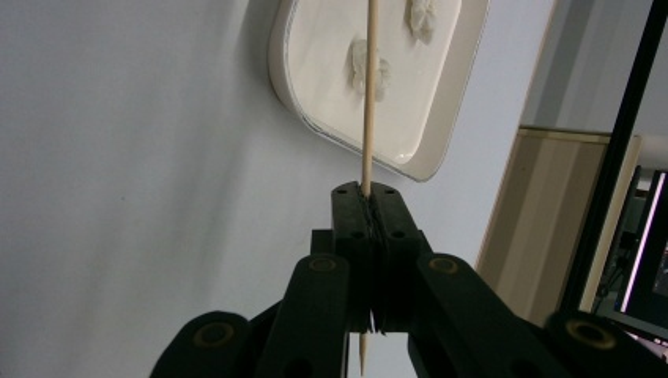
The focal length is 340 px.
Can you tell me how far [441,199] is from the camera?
0.951ft

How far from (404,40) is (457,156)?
0.443 feet

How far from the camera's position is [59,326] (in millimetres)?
98

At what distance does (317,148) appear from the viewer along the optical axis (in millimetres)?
163

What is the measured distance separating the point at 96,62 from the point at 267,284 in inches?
4.22

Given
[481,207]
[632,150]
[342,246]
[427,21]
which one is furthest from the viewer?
[632,150]

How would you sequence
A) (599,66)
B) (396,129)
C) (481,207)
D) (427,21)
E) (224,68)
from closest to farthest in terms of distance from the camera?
(224,68), (427,21), (396,129), (481,207), (599,66)

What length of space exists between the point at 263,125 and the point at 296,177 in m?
0.030

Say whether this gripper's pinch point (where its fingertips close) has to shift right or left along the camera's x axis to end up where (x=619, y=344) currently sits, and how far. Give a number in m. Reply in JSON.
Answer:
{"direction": "right", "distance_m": 0.035}

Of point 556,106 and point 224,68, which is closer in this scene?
point 224,68

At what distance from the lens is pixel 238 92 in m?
0.125

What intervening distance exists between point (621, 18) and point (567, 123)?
0.341m

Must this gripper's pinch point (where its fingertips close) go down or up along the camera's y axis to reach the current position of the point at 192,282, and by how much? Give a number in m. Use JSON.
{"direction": "down", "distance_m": 0.029}

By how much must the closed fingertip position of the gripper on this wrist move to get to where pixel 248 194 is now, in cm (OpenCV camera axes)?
(-4.3, -0.4, 2.6)

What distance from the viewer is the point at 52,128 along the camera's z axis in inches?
3.43

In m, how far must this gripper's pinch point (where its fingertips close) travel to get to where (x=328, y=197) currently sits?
0.066

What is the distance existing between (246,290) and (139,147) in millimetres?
76

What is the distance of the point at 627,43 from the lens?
1003 mm

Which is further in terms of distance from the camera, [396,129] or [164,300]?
[396,129]

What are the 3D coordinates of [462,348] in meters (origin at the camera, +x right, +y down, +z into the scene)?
(0.020, 0.025, 0.052)

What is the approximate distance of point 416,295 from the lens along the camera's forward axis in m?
0.072

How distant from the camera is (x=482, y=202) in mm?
381

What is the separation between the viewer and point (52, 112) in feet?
0.284

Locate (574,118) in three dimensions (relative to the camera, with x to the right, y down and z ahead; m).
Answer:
(0.743, -0.215, 1.047)

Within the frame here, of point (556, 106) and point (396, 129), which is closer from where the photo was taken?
point (396, 129)

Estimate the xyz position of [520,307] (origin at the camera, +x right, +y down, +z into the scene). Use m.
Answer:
(0.559, 0.356, 1.015)

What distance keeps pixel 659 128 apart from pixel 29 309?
1.307 meters
